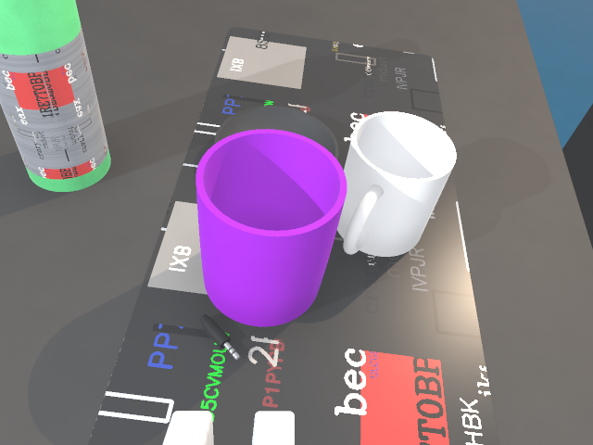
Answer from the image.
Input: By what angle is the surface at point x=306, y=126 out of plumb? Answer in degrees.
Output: 46
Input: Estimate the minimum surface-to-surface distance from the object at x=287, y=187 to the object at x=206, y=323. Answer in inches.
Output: 0.4
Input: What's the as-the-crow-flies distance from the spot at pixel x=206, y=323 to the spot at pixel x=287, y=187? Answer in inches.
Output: 4.5
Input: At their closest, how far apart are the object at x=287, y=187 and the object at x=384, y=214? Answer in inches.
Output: 0.4
